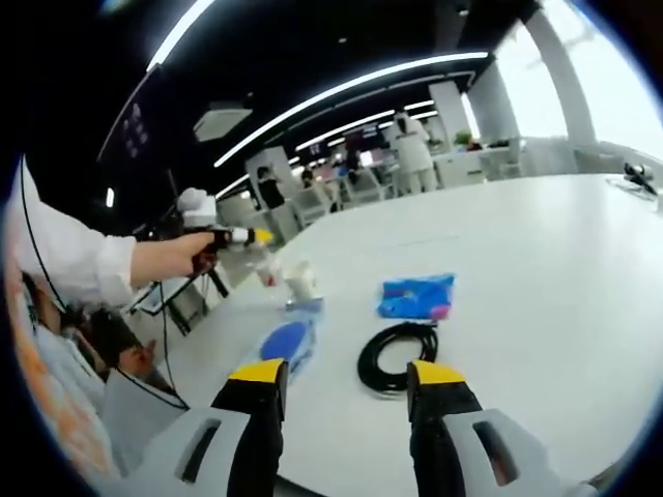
Not the pixel distance, the real one: how far is point <202, 121> from point <349, 119>? Measure in metres. Leave out the unit.
Answer:
3.969
From this vantage point, how far off is point <426, 196>? Measure in metres. Leave out the unit.
Answer:
0.973
Report the depth value at point <182, 224>. Measure in metres. Leave out the unit.
Answer:
0.307
What is the distance between the camera and point <191, 217>? Measure in metres. Leave out the unit.
Answer:
0.306
Determine the distance from point <426, 196> to point <191, 217>. Measure in metres. Leave out the unit.
Answer:
0.967
Is the distance from the camera to point <202, 121> smaller than the distance from the camera to point <407, 94>?
Answer:
yes
Can you tell me whether point <255, 278> or point <349, 119> is closer to the camera?
Answer:
point <255, 278>
